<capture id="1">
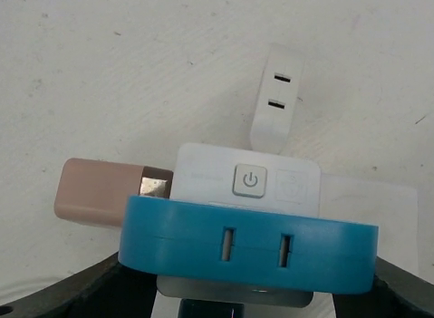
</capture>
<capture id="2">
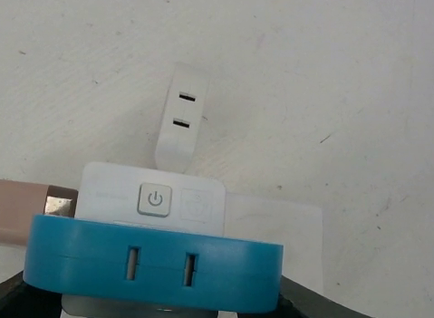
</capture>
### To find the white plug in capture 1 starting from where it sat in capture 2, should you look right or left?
Right

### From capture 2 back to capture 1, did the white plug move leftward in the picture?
No

